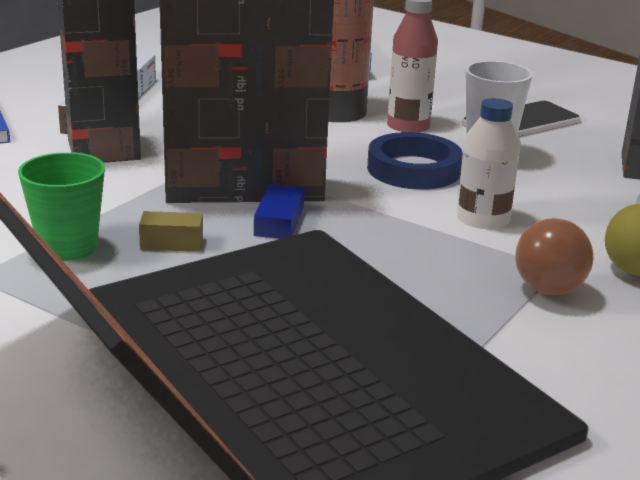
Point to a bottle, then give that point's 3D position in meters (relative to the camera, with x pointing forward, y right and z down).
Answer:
(489, 167), at (1.014, 0.162, -0.069)

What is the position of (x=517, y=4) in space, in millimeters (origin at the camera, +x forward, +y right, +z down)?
(4446, 826, -985)

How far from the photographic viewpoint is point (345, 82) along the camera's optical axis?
1.260 metres

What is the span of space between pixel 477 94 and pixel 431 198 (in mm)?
136

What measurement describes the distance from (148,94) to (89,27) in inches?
10.55

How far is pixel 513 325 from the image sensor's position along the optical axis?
2.909ft

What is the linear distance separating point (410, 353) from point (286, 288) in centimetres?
13.5

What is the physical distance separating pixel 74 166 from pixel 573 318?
46.5cm

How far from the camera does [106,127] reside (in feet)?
3.711

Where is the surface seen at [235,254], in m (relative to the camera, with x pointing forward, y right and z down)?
(0.949, -0.075, 0.013)

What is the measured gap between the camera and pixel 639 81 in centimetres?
113.6

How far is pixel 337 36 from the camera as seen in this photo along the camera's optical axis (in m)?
1.233

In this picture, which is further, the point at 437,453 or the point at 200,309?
the point at 200,309

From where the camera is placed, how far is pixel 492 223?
1041mm

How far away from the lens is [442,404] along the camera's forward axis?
0.762 meters

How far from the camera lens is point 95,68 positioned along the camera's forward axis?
109.8 centimetres

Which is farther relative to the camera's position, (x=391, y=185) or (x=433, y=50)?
(x=433, y=50)

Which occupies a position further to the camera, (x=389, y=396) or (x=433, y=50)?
(x=433, y=50)
